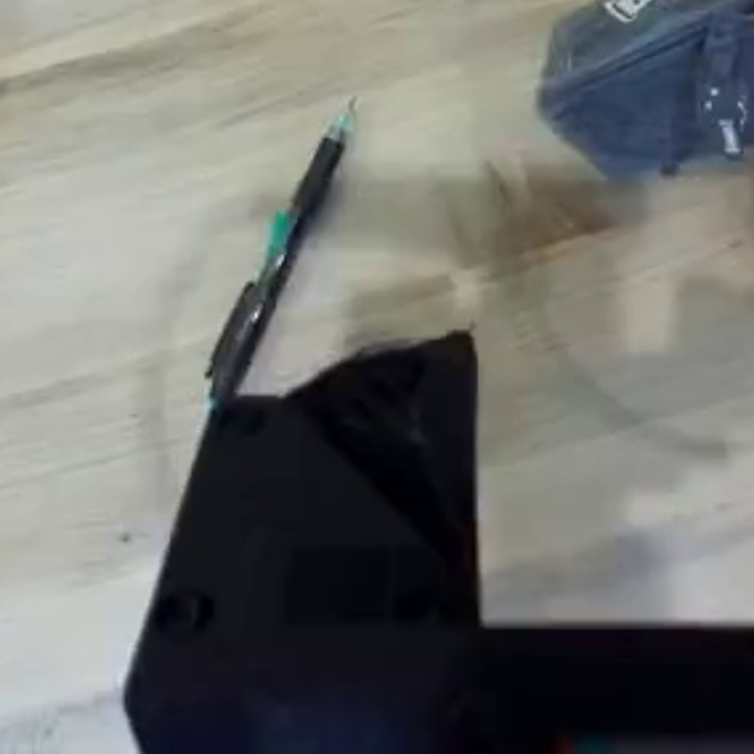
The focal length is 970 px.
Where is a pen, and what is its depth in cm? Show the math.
Location: (256, 303)
Edge pixels: (207, 406), (354, 99)
Apparent size = √((354 - 207)² + (406 - 99)²) = 340 px
Actual size ≈ 15.2 cm
Depth = focal length · actual size / apparent size = 970 · 15.2 / 340 = 43.4 cm
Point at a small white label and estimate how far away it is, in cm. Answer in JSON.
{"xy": [627, 6], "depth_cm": 40.2}
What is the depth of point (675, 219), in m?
0.447
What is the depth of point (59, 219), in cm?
43.3
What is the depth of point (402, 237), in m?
0.441
